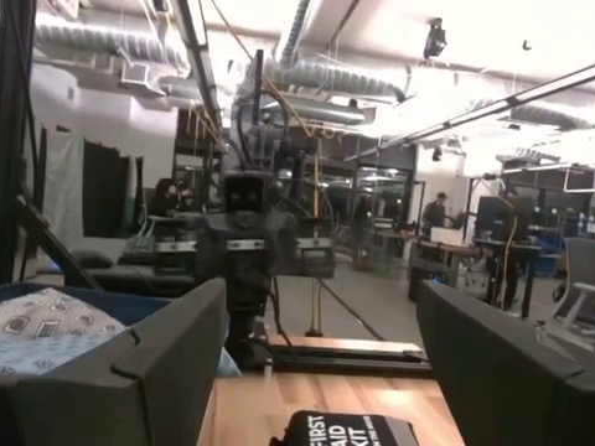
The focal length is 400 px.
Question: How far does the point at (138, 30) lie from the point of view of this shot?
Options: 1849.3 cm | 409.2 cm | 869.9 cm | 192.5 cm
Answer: 409.2 cm

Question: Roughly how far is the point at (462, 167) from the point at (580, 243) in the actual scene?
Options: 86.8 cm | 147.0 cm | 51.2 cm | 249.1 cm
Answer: 249.1 cm

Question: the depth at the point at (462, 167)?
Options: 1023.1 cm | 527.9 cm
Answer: 527.9 cm

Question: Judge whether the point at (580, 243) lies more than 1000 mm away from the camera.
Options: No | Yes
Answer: Yes

